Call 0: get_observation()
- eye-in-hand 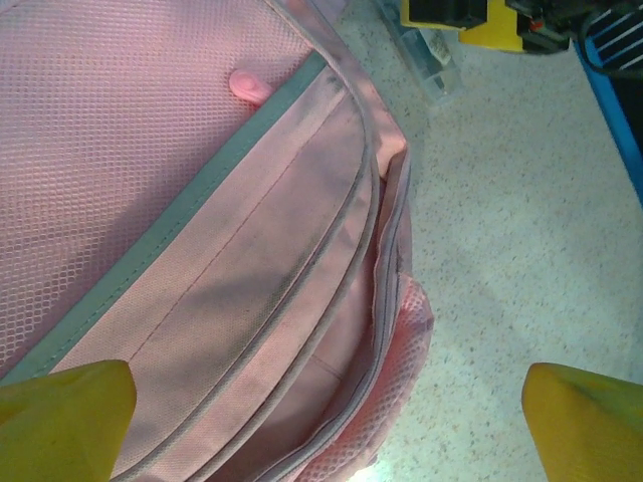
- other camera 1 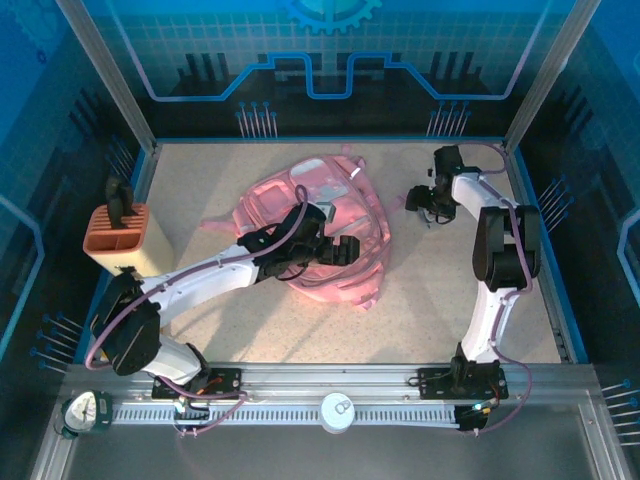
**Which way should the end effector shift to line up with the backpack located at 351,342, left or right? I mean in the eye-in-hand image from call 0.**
right

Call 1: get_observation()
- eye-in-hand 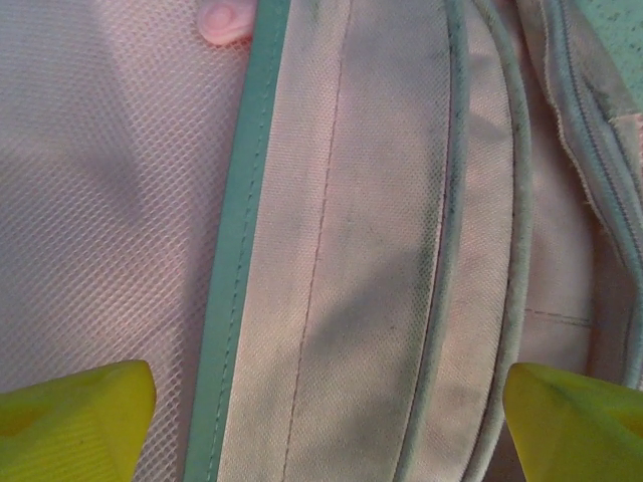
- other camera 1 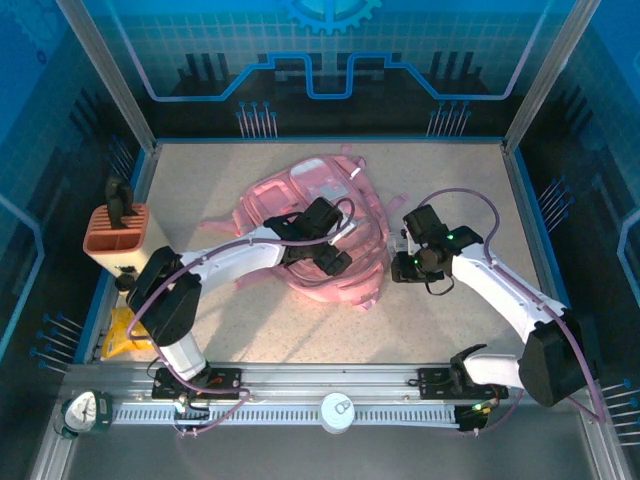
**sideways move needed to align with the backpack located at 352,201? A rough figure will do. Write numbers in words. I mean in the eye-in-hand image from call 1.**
six millimetres to the right

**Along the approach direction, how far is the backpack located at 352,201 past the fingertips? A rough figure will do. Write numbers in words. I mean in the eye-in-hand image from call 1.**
thirty millimetres

